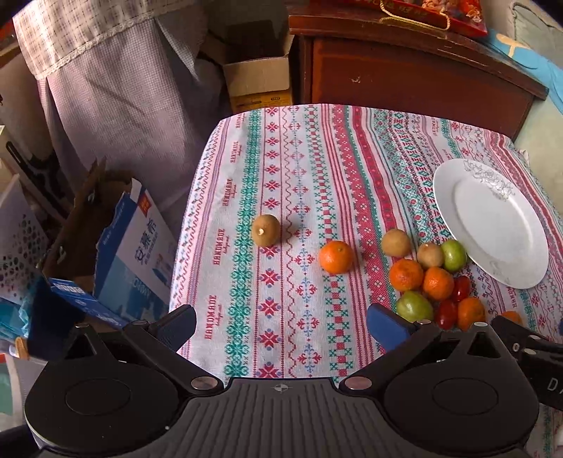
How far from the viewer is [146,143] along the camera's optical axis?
0.423 meters

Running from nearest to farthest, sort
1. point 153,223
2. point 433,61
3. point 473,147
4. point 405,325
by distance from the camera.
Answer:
point 405,325
point 433,61
point 473,147
point 153,223

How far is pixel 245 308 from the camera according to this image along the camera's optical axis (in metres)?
0.219

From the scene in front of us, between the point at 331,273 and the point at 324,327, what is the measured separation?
4.9 cm

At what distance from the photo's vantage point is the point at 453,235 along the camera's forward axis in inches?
9.26

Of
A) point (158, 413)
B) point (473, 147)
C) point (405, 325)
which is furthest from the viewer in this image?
point (473, 147)

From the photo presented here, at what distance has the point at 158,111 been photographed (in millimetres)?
384

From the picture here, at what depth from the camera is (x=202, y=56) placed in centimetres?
39.4

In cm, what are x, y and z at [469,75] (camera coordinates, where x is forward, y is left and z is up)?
(27.3, -29.9, 26.8)

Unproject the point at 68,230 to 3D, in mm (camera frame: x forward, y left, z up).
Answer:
(325, 352, 21)

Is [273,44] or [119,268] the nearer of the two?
[119,268]

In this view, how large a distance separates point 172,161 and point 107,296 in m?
0.285

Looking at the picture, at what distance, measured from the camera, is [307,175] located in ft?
1.007

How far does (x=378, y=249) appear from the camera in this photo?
25.0 centimetres

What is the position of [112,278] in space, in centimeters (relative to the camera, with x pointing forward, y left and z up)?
(35.7, 27.4, -5.6)

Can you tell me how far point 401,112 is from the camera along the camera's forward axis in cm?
35.2

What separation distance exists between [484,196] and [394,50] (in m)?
0.239

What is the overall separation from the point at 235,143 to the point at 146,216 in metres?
0.246

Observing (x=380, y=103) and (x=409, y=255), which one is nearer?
(x=409, y=255)

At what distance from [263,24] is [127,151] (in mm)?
507

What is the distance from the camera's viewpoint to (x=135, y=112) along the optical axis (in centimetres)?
36.9

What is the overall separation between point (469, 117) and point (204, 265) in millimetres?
489

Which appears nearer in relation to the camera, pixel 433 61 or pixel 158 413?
pixel 158 413
